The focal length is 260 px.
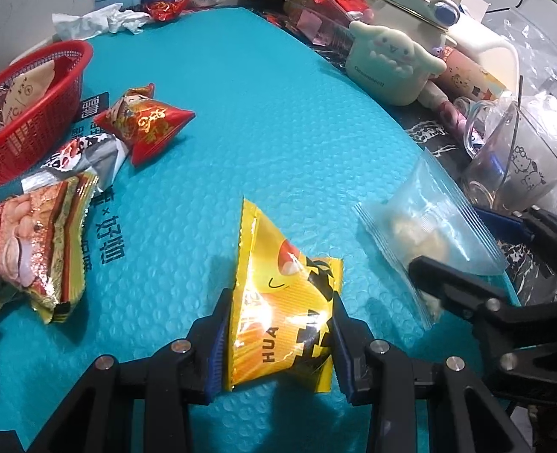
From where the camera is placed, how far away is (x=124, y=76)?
0.20 metres

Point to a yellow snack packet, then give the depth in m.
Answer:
[279,304], 0.097 m

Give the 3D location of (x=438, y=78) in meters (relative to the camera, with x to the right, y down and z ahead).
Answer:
(0.256, -0.237, 0.311)

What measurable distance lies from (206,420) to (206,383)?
5.5 centimetres

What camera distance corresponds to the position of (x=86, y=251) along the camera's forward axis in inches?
4.74

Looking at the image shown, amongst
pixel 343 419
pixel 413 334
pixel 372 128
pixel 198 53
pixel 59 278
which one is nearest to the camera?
pixel 59 278

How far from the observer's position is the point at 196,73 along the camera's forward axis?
21.6 centimetres

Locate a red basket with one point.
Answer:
(10,112)

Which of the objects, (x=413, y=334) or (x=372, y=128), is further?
(x=372, y=128)

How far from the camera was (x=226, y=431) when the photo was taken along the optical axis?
0.304 ft

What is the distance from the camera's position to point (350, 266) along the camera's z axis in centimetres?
14.6

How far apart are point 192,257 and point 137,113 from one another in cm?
9.8

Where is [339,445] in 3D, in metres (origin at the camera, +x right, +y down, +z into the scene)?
(0.031, 0.111, 0.095)

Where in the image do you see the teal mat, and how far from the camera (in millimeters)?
(258, 120), 192 millimeters

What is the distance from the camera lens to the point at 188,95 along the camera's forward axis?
0.647ft

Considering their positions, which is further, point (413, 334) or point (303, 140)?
point (303, 140)

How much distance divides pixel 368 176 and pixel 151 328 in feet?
0.56

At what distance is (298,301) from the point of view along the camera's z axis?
98 millimetres

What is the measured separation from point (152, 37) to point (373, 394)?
1.354 feet

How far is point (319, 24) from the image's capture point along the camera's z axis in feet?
0.96
